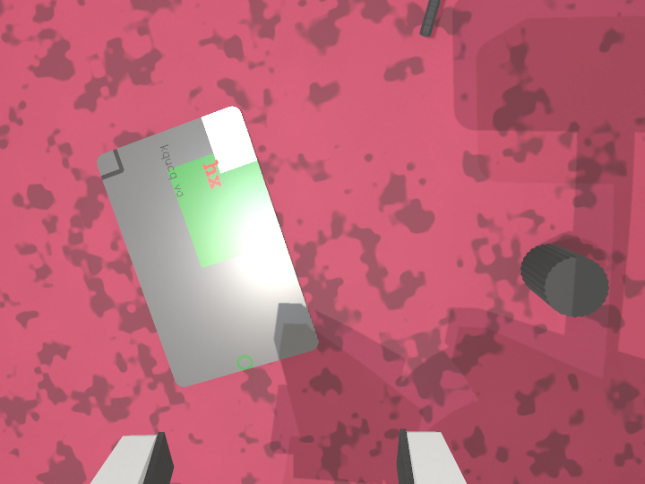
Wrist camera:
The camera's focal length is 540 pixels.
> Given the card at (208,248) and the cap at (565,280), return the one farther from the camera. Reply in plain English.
Farther: the card
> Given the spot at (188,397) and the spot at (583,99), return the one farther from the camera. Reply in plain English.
Farther: the spot at (188,397)
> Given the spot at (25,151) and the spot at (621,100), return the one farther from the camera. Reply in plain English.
Farther: the spot at (25,151)
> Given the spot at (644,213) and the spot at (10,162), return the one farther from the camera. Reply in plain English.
Farther: the spot at (10,162)
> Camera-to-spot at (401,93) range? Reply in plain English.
Close to 172 mm.
